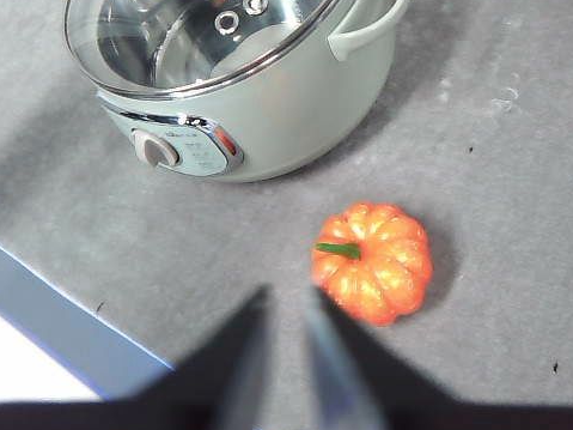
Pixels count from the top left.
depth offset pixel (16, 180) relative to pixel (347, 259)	21.2 centimeters.
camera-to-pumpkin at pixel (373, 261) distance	34.2 centimeters.
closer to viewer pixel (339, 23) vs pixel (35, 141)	Pixel (339, 23).
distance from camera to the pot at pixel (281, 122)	38.0 centimeters.
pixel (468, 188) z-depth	39.8 centimeters.
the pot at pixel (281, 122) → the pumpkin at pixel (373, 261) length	11.8 centimeters.
